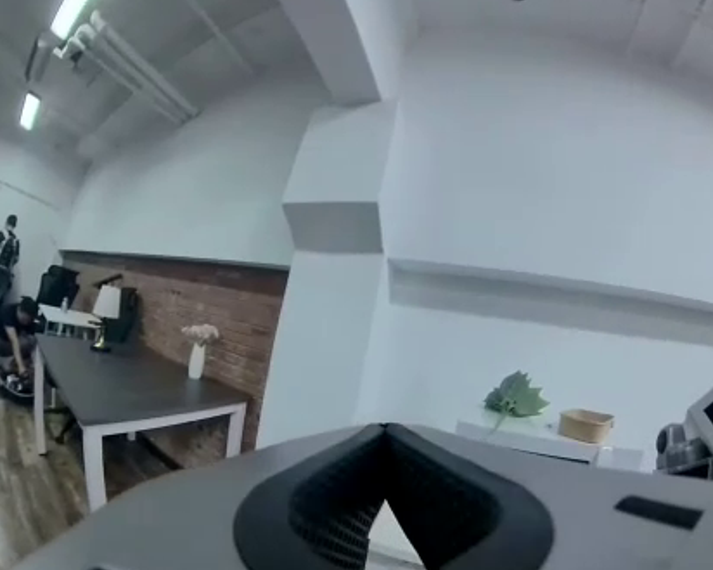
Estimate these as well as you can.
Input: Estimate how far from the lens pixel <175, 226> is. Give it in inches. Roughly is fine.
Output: about 64 in
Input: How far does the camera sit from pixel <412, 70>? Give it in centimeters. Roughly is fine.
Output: about 120 cm
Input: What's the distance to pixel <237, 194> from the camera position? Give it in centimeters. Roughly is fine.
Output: about 144 cm
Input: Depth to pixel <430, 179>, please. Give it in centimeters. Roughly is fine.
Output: about 99 cm
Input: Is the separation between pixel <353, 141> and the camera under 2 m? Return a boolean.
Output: true
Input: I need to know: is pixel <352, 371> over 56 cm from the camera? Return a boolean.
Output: true
